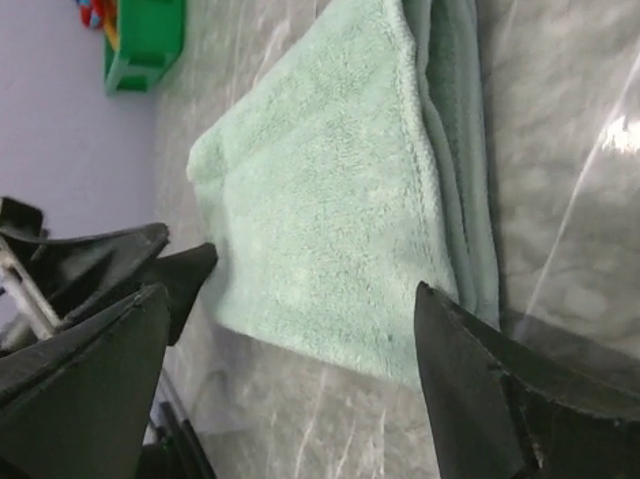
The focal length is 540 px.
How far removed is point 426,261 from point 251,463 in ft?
0.79

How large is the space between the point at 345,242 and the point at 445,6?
0.08m

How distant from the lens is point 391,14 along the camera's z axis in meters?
0.14

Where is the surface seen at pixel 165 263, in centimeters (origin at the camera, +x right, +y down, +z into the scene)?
(-10.9, 1.7, 37.7)

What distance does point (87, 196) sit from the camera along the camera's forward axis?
2.372 feet

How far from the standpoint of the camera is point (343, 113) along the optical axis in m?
0.18

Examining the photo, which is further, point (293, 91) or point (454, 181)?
point (293, 91)

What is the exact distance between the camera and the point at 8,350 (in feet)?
1.10

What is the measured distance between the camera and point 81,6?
669mm

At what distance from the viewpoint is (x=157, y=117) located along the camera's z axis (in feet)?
2.22

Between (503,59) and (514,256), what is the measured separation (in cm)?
5.1

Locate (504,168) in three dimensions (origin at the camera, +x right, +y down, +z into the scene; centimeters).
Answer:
(4.8, -1.9, 13.9)

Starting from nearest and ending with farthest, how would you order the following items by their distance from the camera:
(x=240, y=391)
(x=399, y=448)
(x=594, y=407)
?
1. (x=594, y=407)
2. (x=399, y=448)
3. (x=240, y=391)

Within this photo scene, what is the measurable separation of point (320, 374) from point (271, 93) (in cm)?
12.6

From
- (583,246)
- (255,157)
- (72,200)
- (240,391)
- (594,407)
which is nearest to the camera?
(594,407)

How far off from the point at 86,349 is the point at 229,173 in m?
0.22

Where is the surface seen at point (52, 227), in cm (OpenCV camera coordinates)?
(-36.0, -1.6, 70.8)

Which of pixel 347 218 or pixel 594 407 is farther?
pixel 347 218

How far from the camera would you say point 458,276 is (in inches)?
5.45

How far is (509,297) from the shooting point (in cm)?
13.8

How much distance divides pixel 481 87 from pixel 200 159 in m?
0.23

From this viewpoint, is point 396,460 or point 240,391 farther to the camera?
point 240,391

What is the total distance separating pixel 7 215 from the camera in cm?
37.9
